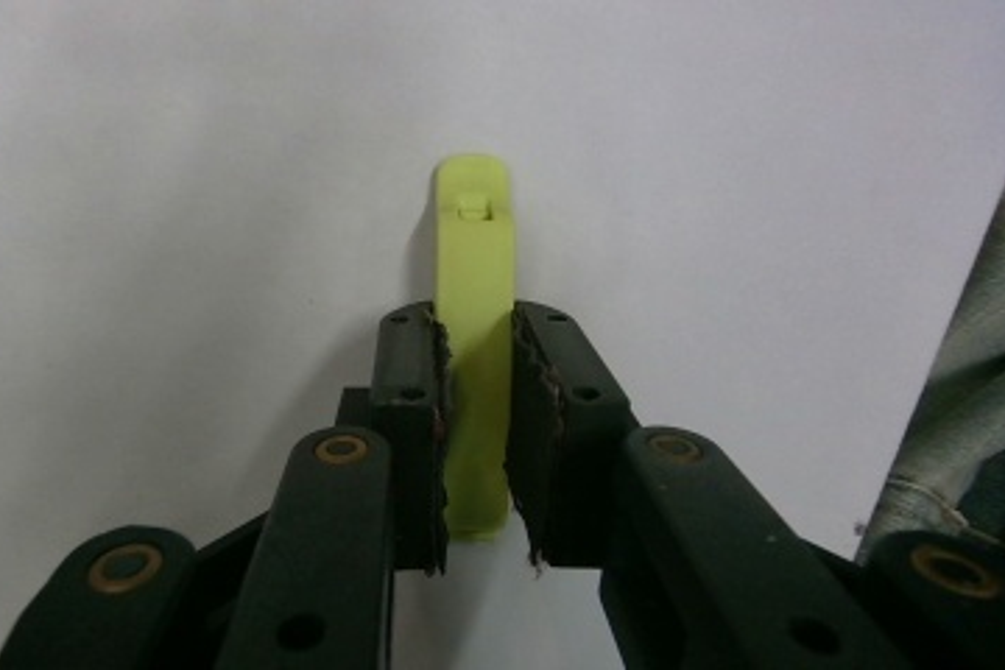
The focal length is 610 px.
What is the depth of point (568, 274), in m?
0.113
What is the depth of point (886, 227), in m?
0.118
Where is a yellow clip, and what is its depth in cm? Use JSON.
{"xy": [475, 322], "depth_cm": 8.8}
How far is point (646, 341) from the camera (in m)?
0.114
